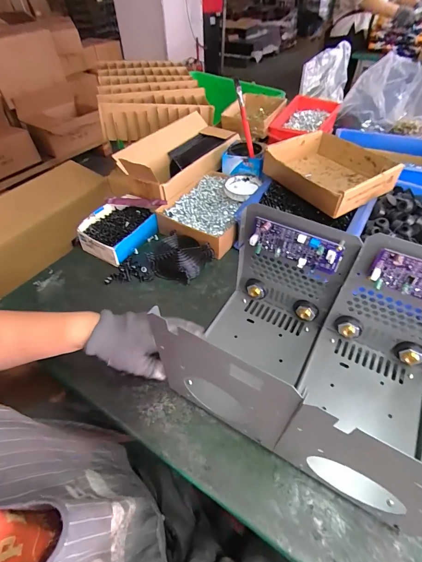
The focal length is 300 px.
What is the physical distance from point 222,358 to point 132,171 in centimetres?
48.7

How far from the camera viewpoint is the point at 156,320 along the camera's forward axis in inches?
10.60

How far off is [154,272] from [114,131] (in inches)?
19.62

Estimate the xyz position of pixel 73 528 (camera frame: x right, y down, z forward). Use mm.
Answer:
(-98, 176, 212)

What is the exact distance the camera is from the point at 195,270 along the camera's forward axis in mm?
558

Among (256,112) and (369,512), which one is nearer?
(369,512)

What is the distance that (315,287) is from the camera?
0.432m

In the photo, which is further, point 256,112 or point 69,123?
point 69,123

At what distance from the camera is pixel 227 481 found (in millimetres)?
348

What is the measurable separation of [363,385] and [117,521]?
336 mm

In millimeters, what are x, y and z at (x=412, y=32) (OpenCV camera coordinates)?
(1130, -1394, 1661)

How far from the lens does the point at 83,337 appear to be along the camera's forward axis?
1.189 feet

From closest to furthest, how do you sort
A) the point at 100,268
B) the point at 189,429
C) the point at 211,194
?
the point at 189,429
the point at 100,268
the point at 211,194

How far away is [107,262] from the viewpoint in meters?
0.584

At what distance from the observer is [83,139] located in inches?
84.13

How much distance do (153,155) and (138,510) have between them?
2.232 feet

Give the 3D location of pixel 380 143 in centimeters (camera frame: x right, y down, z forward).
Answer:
(47.8, -38.7, 83.7)

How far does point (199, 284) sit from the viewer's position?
0.551 m

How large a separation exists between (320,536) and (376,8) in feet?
8.063

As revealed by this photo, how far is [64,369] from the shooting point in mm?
445

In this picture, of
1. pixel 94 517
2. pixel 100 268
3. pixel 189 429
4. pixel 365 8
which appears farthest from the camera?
pixel 365 8

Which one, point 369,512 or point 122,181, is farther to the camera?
point 122,181

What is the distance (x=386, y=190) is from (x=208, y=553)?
68.6 cm
